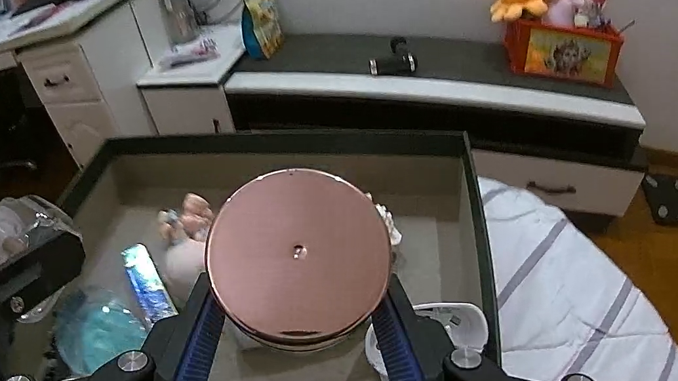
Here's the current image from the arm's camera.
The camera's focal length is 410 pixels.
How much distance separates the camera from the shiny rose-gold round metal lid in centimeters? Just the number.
9.8
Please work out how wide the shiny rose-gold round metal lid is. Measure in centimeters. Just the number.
4.6
